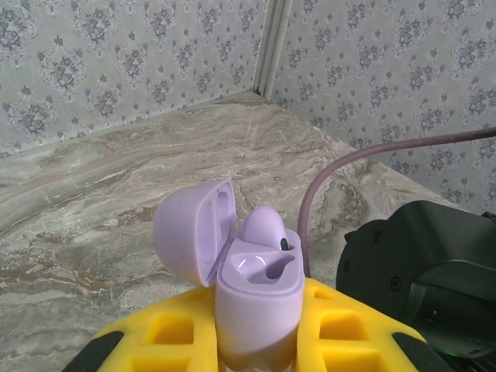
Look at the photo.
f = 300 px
### Is it a mistake to try to cover the earbud at column 262, row 229 with a cloth cut exactly to the outline of the lid at column 195, row 220?
no

### Is it false that the lid at column 195, row 220 is smaller than the earbud at column 262, row 229 in real life?
yes

